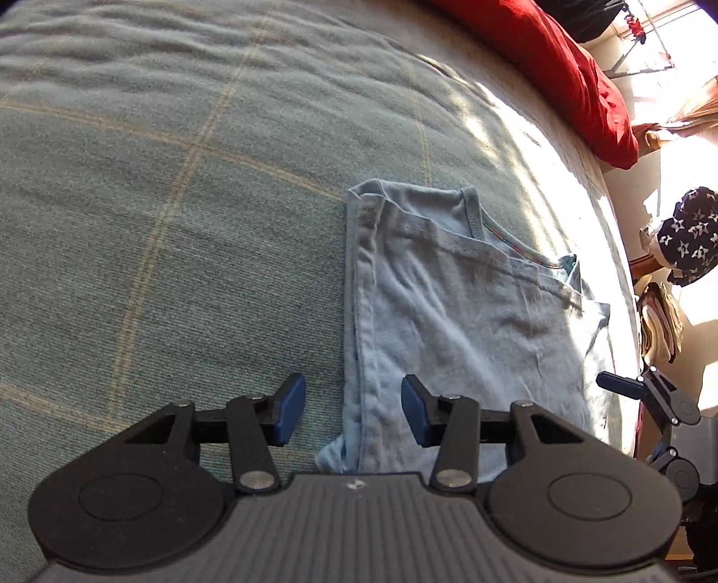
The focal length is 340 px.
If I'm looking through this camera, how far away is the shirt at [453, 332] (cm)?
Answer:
About 22.5 cm from the camera.
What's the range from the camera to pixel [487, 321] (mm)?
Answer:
248 mm or so.
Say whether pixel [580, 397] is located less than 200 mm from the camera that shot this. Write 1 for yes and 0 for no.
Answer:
0
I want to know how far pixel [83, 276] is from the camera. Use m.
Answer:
Estimated at 0.120 m.
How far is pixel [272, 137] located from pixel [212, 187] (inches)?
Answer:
About 2.2 in, straight-line.
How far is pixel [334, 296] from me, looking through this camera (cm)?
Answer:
Approximately 18.8 cm.
